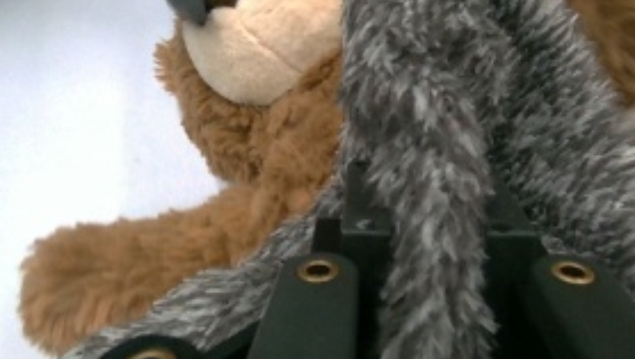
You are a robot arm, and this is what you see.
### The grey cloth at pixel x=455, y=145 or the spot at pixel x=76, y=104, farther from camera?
the spot at pixel x=76, y=104

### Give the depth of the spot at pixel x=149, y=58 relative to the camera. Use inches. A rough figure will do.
about 11in

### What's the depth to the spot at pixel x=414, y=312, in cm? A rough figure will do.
about 7cm

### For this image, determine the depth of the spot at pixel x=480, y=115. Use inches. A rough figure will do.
about 4in

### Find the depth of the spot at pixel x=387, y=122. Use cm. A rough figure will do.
about 8cm

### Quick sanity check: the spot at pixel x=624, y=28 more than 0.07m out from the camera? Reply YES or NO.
YES

